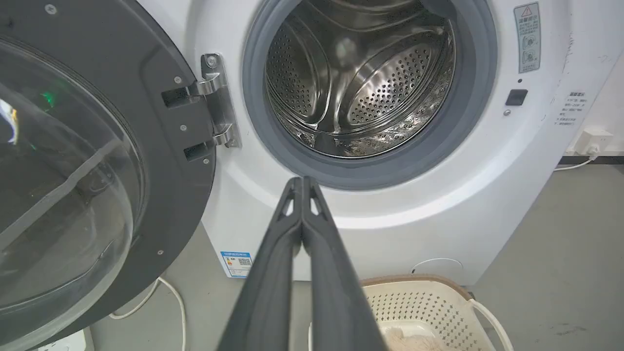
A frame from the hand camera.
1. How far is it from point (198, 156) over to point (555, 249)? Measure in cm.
94.5 centimetres
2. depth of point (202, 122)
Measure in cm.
30.8 centimetres
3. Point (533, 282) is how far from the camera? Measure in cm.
57.4 centimetres
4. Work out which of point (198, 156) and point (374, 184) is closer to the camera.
point (198, 156)
